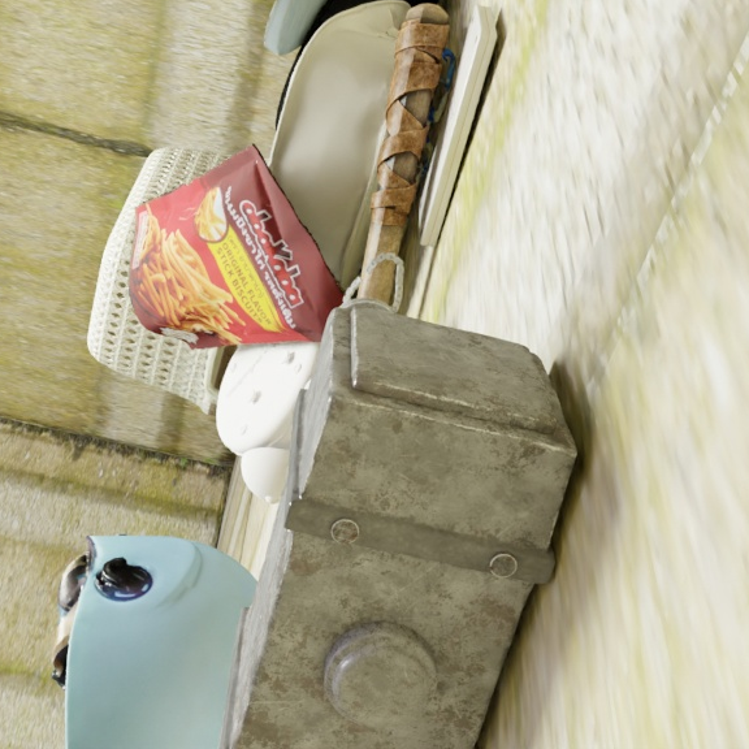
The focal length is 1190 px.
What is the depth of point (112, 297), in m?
0.98
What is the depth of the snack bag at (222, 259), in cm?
83.2
